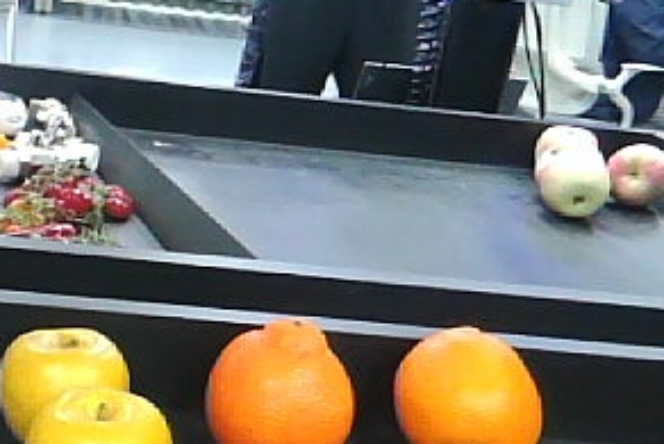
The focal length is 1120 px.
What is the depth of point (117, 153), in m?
1.324
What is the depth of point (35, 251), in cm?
85.2
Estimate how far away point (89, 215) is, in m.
1.125
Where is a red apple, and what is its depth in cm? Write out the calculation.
Position in the image: (642, 174)
Opposite edges: (641, 144), (641, 206)
Span in the image = 206 - 144 = 62 px
Physical span ≈ 7.9 cm
Depth = focal length * physical span / span in the image = 1120 * 7.9 / 62 = 142.7 cm
